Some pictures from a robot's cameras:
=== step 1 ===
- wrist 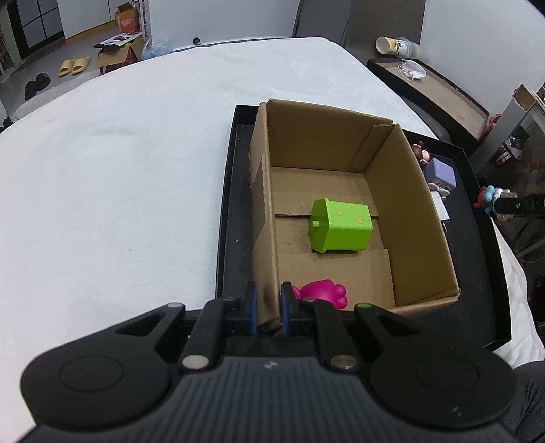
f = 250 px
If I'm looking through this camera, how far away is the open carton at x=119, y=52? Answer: 92.9 cm.
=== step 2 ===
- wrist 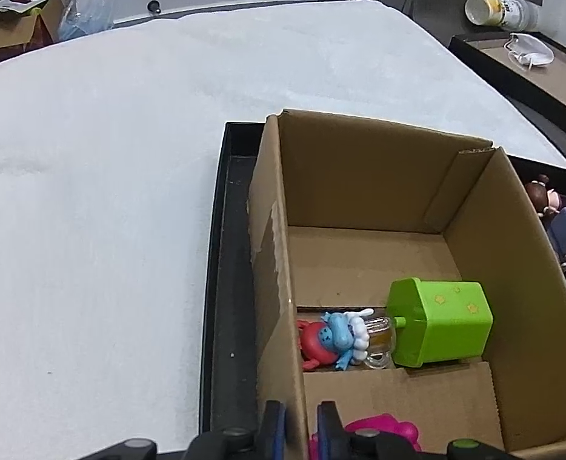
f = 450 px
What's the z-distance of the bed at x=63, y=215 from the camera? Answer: 32.3 cm.
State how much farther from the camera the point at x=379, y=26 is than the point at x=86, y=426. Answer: 38.4 cm.
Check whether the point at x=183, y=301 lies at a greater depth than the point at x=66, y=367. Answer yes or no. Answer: Yes.
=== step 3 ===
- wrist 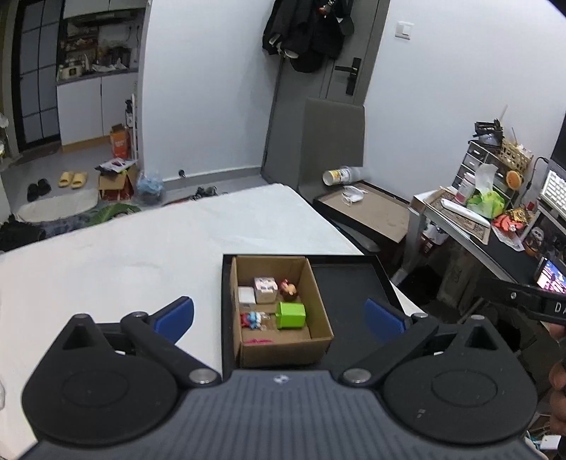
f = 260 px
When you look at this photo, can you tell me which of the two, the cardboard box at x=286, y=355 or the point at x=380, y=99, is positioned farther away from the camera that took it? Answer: The point at x=380, y=99.
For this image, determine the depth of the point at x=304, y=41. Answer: 113.8 cm.
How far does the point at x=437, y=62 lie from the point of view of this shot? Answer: 76.4 cm.
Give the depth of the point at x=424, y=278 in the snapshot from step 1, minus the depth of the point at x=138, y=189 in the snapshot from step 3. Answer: -123.8 cm.
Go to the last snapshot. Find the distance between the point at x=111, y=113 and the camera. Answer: 202.9 cm.
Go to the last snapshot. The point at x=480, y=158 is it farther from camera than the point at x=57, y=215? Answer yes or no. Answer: No.
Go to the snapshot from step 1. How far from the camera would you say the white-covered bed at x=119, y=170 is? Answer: 28.9 cm.
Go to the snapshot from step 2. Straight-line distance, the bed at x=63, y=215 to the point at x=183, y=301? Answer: 12.8 cm.
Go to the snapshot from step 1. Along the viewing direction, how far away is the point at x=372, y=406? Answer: 4.1 cm.
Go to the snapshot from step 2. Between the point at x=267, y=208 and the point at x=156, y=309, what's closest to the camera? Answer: The point at x=267, y=208.
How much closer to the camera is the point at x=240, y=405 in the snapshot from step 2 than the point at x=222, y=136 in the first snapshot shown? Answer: 9.2 cm.
